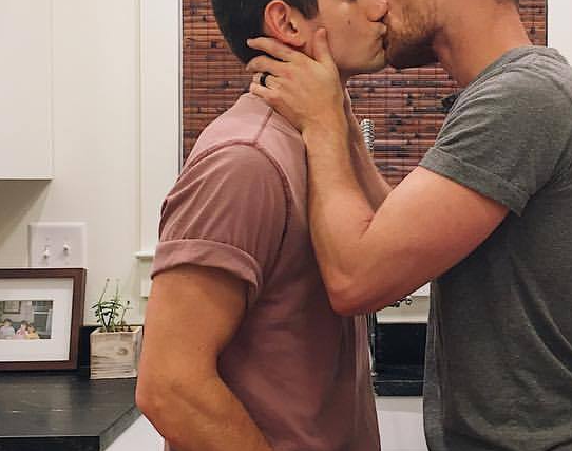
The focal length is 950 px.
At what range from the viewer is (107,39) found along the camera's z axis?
234cm

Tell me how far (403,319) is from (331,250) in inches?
47.2

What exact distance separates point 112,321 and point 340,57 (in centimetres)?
122

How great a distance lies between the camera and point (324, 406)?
3.85 ft

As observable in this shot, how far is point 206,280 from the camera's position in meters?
1.05

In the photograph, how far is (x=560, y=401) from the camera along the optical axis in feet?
3.97

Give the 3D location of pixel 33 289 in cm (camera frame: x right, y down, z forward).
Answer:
(-60, 15, 236)

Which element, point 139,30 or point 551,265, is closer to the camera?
point 551,265

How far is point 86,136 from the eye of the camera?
236 cm

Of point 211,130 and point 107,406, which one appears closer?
point 211,130

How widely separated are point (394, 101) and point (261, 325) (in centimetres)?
120

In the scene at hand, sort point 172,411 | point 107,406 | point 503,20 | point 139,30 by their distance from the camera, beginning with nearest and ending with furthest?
point 172,411 → point 503,20 → point 107,406 → point 139,30

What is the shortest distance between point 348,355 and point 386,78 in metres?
1.13

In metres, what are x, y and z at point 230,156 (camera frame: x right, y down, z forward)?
(-0.06, -0.08, 1.08)

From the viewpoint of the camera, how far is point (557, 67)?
1.21 metres

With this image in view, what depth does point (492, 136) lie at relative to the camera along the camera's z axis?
113 centimetres

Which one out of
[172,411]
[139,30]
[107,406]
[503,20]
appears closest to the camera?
[172,411]

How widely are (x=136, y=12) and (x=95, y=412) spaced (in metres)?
0.98

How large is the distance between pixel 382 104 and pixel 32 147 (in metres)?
0.81

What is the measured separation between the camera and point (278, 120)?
1.19 m

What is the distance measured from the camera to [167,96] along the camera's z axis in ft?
7.57

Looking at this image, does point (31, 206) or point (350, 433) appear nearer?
point (350, 433)

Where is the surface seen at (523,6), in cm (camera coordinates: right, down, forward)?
(56, -51, 217)
